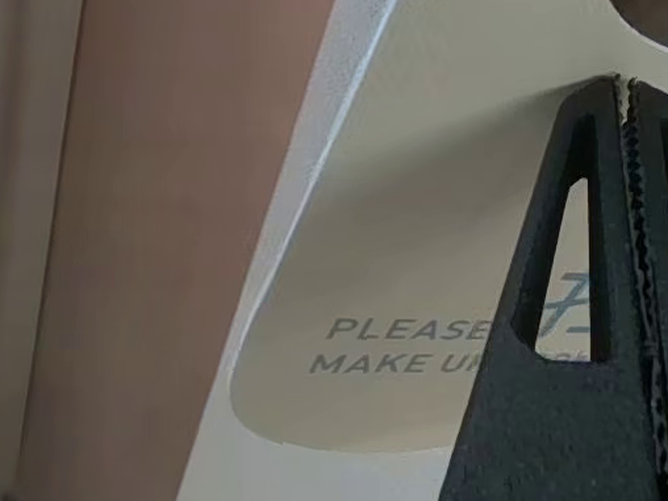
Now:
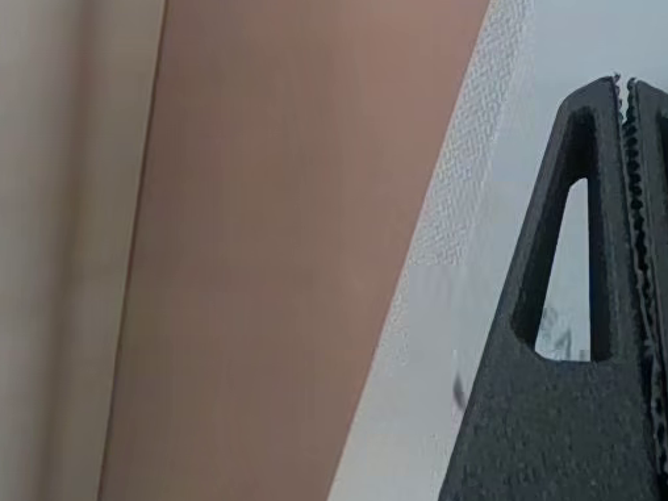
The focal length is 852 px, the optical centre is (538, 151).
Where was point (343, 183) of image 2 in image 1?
[271, 43]
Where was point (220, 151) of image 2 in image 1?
[155, 12]
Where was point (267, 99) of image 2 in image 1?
out of view
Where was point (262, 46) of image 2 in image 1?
out of view
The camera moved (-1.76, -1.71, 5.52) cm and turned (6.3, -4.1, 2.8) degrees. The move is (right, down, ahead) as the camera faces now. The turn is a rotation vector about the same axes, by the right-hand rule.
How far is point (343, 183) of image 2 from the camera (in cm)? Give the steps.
Match in image 1: (271, 43)
Lens distortion: small
Without the rotation = (271, 43) rotated by (-6.3, 4.1, -2.8) degrees = (336, 150)
Parallax in y = 150 − 183 = -33 px
Pixels from centre = 150 − 151 = -1 px
Depth = (focal length × move down − pixels from centre × move ahead) / parallax = (852 × (-1.71) − (-1) × 5.52) / (-33) = (-1456.92 − (-5.52)) / (-33) = -1451.4 / (-33) = 44.0 cm
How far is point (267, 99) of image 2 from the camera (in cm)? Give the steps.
Match in image 1: out of view, so can't triangulate
Depth ≈ 46.0 cm
